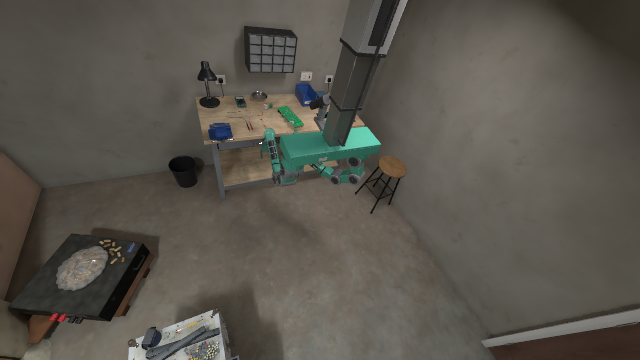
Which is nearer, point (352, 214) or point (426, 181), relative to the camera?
point (426, 181)

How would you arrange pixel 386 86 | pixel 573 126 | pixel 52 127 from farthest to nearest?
1. pixel 386 86
2. pixel 52 127
3. pixel 573 126

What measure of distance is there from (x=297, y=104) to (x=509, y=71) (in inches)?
67.63

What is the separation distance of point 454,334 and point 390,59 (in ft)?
9.107

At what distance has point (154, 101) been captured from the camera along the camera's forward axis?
198.5cm

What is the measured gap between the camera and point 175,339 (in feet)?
4.017

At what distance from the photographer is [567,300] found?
5.120 feet

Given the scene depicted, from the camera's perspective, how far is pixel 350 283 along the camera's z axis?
215.8 cm

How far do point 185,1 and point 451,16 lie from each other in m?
2.029

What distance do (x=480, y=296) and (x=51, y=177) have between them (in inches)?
159.96

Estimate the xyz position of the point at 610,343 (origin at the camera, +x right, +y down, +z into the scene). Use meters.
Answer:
(1.679, 0.945, 1.338)

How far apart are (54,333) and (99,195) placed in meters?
1.159

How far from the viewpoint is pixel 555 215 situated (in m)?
1.536

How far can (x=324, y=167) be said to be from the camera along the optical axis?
180.5 cm

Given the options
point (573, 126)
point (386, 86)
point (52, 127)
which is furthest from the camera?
point (386, 86)

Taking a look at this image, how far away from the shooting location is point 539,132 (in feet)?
5.026

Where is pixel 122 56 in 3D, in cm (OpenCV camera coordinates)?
(-143.1, -89.5, 167.7)

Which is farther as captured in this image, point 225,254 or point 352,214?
point 352,214

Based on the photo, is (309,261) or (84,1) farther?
(309,261)

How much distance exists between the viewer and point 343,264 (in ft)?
7.434

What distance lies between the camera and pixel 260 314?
1.850 meters

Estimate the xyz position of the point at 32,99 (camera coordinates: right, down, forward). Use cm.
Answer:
(-205.3, -57.5, 165.4)

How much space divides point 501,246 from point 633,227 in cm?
71.9
